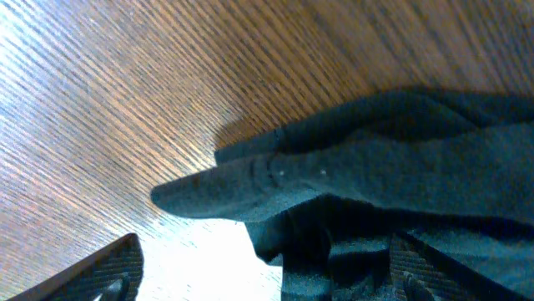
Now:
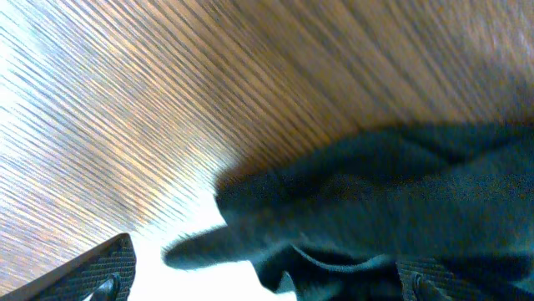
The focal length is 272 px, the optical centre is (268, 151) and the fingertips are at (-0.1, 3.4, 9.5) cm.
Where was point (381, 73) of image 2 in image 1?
[407, 29]
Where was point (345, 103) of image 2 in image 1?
[364, 62]
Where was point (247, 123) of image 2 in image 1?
[256, 78]
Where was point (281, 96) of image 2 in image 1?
[296, 50]
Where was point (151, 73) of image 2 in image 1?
[155, 15]
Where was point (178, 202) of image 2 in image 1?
[178, 166]
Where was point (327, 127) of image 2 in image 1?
[342, 88]
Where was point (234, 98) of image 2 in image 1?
[243, 48]
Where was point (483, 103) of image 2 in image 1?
[516, 74]
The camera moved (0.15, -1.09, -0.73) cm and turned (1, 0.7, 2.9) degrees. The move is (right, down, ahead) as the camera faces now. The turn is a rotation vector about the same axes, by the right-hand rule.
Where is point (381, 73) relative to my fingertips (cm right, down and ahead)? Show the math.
Same point in image 1: (407, 29)
Lens distortion: small
With the camera's turn undone = (407, 29) rotated by (-1, -0.7, -2.9) degrees = (396, 29)
Disparity in y = 29 - 73 = -44 px
Pixels from centre = 29 - 151 = -122 px
Depth = (focal length * move down - pixels from centre * move ahead) / disparity = (272 * (-1.09) - (-122) * (-0.73)) / (-44) = (-296.48 - 89.06) / (-44) = -385.54 / (-44) = 8.8 cm
Right of the camera = (x - centre x) * depth / focal length = (381 - 268) * 8.8 / 272 = 3.7 cm
Down from the camera = (y - centre y) * depth / focal length = (73 - 151) * 8.8 / 272 = -2.5 cm
Offset = (right, down, depth) - fingertips = (3.7, -2.5, 8.8) - (-0.1, 3.4, 9.5) = (3.8, -5.9, -0.7) cm
Between the fingers? no
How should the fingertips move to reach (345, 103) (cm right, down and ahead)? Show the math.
Same point in image 1: (364, 62)
Lens distortion: small
With the camera's turn undone = (364, 62) rotated by (-1, -0.7, -2.9) degrees = (355, 63)
Disparity in y = 63 - 103 = -40 px
Pixels from centre = 63 - 151 = -88 px
Depth = (focal length * move down - pixels from centre * move ahead) / disparity = (272 * (-1.09) - (-88) * (-0.73)) / (-40) = (-296.48 - 64.24) / (-40) = -360.72 / (-40) = 9.0 cm
Right of the camera = (x - centre x) * depth / focal length = (345 - 268) * 9.0 / 272 = 2.5 cm
Down from the camera = (y - centre y) * depth / focal length = (103 - 151) * 9.0 / 272 = -1.6 cm
Offset = (right, down, depth) - fingertips = (2.5, -1.6, 9.0) - (-0.1, 3.4, 9.5) = (2.6, -5.0, -0.5) cm
Between the fingers? no
